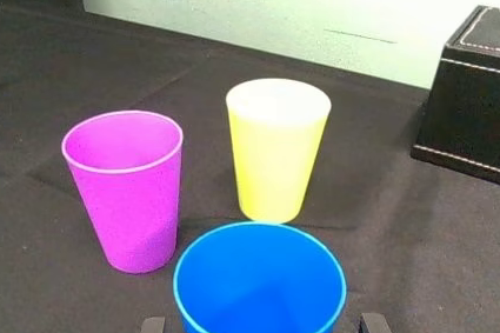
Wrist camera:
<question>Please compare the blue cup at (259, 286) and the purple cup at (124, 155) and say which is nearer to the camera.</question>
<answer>the blue cup</answer>
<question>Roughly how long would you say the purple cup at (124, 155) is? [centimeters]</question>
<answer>~9 centimeters</answer>
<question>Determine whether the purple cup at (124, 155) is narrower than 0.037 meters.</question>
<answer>nope</answer>
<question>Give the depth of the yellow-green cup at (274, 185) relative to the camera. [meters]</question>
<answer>~0.29 meters</answer>
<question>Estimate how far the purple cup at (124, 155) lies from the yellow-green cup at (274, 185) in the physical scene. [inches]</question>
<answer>~4 inches</answer>
